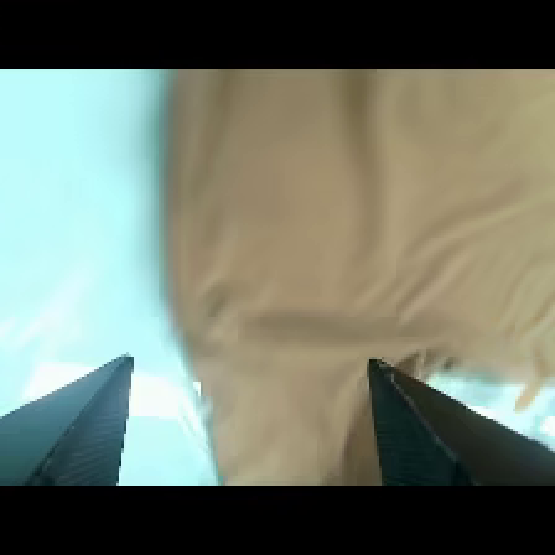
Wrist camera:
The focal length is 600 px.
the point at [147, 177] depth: 22.4 cm.
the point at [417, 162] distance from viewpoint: 30.5 cm.
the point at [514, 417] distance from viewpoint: 53.6 cm.
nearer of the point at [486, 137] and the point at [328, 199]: The point at [328, 199].
